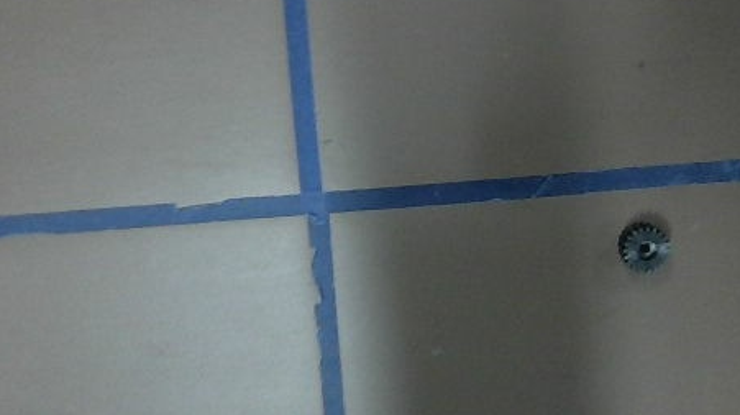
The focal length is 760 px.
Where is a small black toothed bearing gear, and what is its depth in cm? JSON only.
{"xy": [645, 246], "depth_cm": 35.1}
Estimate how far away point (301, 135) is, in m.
0.34
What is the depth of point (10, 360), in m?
0.36
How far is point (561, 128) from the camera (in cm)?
34.3
